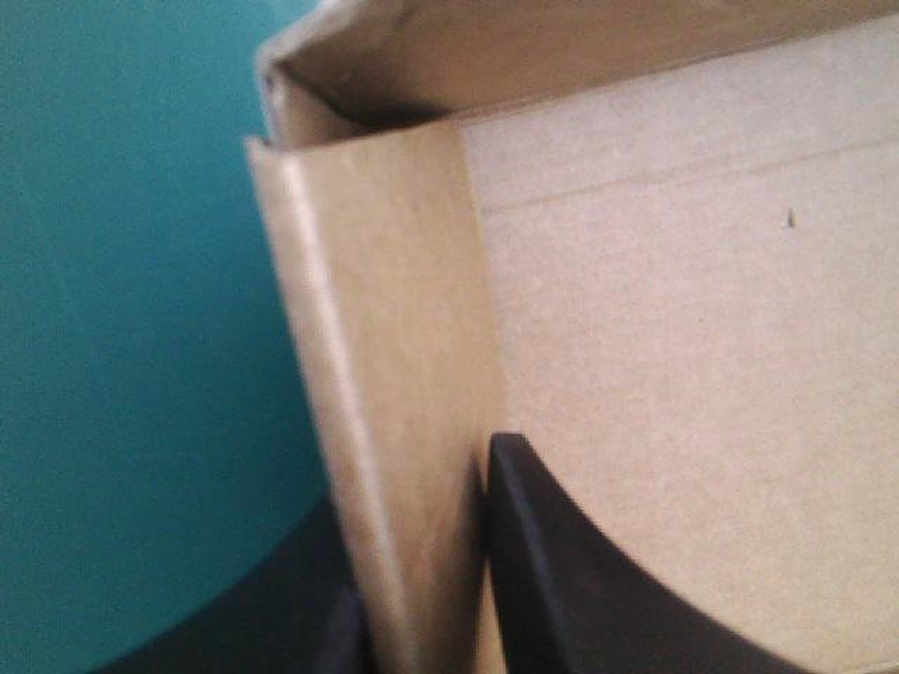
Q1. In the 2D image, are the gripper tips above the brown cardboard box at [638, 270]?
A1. No.

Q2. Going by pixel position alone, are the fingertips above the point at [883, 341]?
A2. No.

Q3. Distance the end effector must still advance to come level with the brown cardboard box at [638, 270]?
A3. 4.7 cm.

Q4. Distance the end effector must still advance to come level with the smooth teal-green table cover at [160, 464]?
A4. 5.9 cm.

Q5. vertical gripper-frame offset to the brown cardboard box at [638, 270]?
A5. 2.3 cm up.

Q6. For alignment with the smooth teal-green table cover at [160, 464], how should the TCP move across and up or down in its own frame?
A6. 7.7 cm left, then 3.5 cm down.

